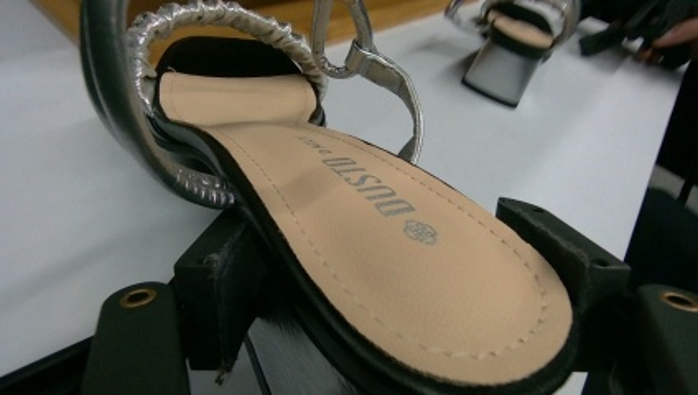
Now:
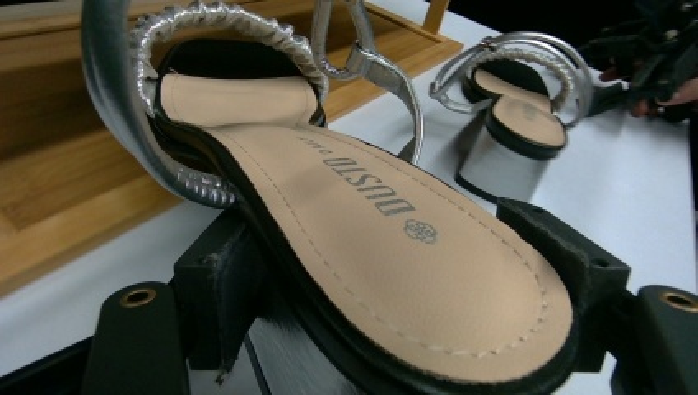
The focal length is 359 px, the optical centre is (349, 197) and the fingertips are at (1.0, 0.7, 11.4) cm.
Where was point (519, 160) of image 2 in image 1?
[512, 59]
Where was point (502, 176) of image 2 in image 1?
[498, 74]
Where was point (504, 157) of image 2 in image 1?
[500, 58]
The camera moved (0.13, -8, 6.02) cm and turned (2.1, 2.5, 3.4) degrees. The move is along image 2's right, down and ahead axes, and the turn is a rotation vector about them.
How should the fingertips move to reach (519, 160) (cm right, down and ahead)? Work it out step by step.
In image 1: (512, 59)
Lens distortion: small
Without the rotation = (512, 59) rotated by (-2.1, -2.5, -3.4) degrees = (484, 68)
Shift in y = 68 - 160 = -92 px
Pixels from centre = 68 - 197 = -129 px
Depth = (focal length * move down - pixels from centre * move ahead) / shift = (359 * (-8) - (-129) * 6.02) / (-92) = (-2872 - (-776.58)) / (-92) = -2095.42 / (-92) = 22.8 cm
Right of the camera = (x - centre x) * depth / focal length = (519 - 349) * 22.8 / 359 = 10.8 cm
Down from the camera = (y - centre y) * depth / focal length = (160 - 197) * 22.8 / 359 = -2.3 cm
Offset = (right, down, depth) - fingertips = (10.8, -2.3, 22.8) - (1.0, 0.7, 11.4) = (9.8, -3.0, 11.4) cm
Would the fingertips close on that exact spot? no
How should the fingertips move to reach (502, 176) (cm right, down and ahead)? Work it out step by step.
In image 1: (498, 74)
Lens distortion: small
Without the rotation = (498, 74) rotated by (-2.1, -2.5, -3.4) degrees = (471, 83)
Shift in y = 83 - 176 = -93 px
Pixels from centre = 83 - 197 = -114 px
Depth = (focal length * move down - pixels from centre * move ahead) / shift = (359 * (-8) - (-114) * 6.02) / (-93) = (-2872 - (-686.28)) / (-93) = -2185.72 / (-93) = 23.5 cm
Right of the camera = (x - centre x) * depth / focal length = (502 - 349) * 23.5 / 359 = 10.0 cm
Down from the camera = (y - centre y) * depth / focal length = (176 - 197) * 23.5 / 359 = -1.4 cm
Offset = (right, down, depth) - fingertips = (10.0, -1.4, 23.5) - (1.0, 0.7, 11.4) = (9.0, -2.1, 12.1) cm
Would the fingertips close on that exact spot? no
